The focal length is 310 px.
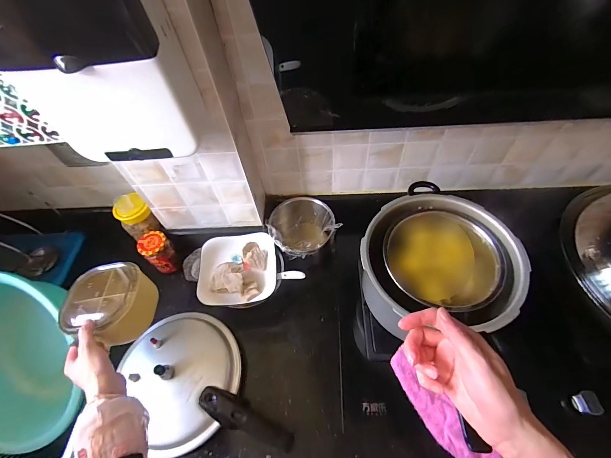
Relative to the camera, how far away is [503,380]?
283 millimetres

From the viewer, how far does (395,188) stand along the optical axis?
74.4 cm

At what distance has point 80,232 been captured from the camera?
0.81 m

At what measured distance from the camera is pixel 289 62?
2.266 ft

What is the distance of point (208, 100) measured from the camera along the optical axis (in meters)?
0.46

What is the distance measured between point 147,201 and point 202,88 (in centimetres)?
32.9

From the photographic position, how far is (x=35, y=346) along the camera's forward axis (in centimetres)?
73.7

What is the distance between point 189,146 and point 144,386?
1.590ft

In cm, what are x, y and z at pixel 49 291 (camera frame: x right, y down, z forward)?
(-53.9, 13.1, 64.2)

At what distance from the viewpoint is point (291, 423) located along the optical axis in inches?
23.35

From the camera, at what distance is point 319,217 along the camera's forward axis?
0.76m

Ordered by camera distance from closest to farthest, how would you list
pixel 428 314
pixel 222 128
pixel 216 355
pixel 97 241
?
1. pixel 428 314
2. pixel 222 128
3. pixel 216 355
4. pixel 97 241

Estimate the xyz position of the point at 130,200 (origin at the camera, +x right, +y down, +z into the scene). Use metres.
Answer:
(-0.401, -0.064, 0.699)

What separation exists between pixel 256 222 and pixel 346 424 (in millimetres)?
455

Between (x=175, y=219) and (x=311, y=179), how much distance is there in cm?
33.5

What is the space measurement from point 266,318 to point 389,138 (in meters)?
0.48

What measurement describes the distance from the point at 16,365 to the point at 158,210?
0.51 metres

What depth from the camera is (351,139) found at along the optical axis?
2.089ft

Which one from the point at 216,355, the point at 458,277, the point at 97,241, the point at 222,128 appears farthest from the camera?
the point at 97,241

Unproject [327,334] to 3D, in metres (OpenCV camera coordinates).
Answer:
(0.048, 0.232, 0.675)

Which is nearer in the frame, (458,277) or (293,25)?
(458,277)

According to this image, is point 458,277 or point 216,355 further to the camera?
point 216,355

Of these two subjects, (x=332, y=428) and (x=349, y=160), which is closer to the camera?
(x=332, y=428)
